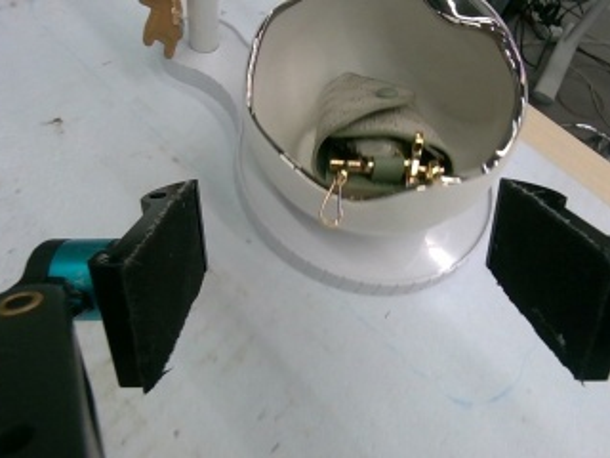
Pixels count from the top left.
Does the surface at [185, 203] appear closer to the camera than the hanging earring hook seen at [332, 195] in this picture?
yes

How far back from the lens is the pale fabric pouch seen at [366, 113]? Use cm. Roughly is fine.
about 20 cm

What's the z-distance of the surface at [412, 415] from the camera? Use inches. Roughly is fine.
about 8 in

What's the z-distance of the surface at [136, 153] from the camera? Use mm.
about 250 mm

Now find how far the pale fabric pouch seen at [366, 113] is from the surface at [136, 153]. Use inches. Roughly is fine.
about 6 in

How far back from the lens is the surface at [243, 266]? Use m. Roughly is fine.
about 0.23 m

